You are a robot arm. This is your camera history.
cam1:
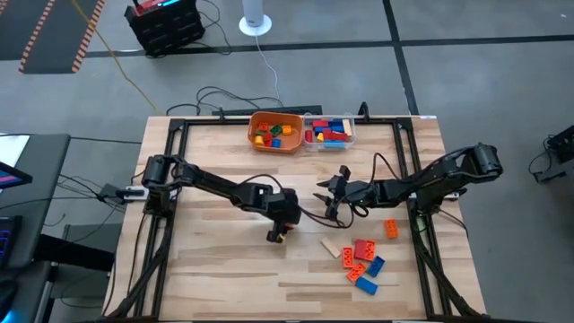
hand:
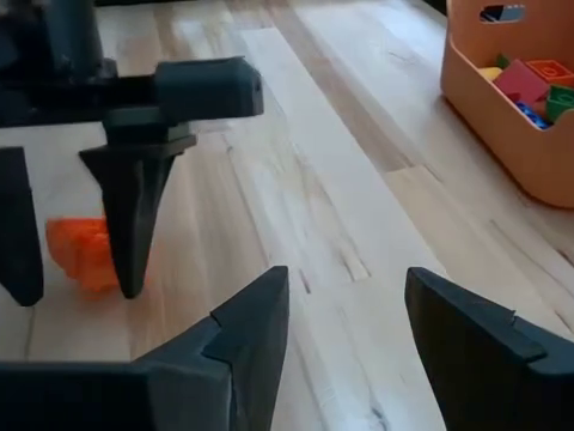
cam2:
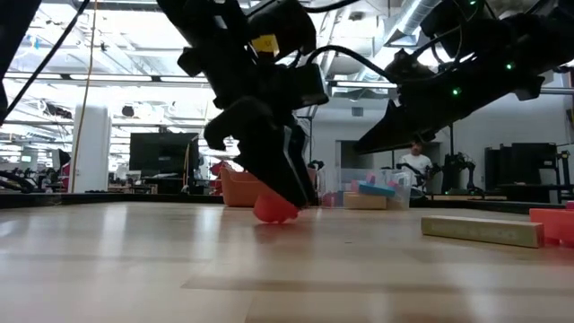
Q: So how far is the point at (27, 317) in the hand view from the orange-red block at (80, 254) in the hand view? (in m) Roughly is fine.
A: 0.05
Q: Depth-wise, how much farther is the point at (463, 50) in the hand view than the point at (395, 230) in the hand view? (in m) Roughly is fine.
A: 0.10
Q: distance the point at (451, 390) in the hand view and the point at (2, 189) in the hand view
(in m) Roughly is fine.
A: 0.19
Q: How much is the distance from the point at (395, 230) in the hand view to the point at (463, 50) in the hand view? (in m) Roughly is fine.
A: 0.21
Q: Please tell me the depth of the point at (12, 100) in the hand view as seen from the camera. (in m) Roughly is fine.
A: 0.15
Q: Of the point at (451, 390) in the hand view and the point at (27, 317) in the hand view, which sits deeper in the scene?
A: point at (27, 317) in the hand view
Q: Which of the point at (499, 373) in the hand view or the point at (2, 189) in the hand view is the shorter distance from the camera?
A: point at (499, 373) in the hand view
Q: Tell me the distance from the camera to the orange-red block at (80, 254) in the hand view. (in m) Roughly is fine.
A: 0.19
